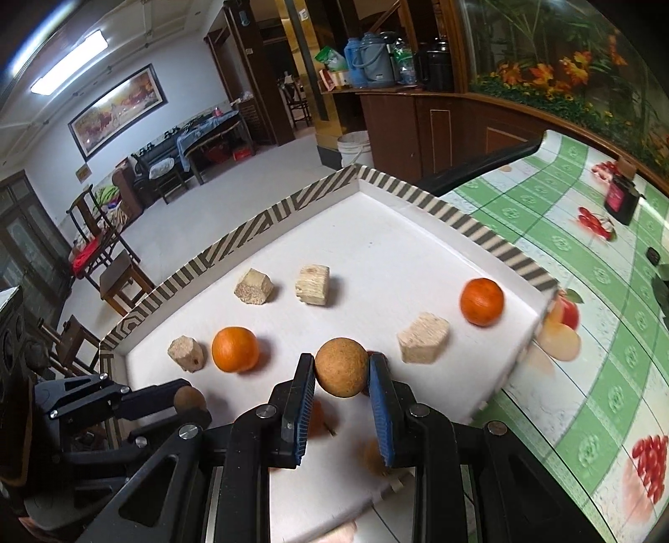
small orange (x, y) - column 481, row 302
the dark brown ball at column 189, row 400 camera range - 13.1 centimeters
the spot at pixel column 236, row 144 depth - 317.0 centimeters
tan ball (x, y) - column 341, row 366
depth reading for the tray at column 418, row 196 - 20.5 centimeters
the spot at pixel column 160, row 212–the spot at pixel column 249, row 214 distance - 199.7 centimeters
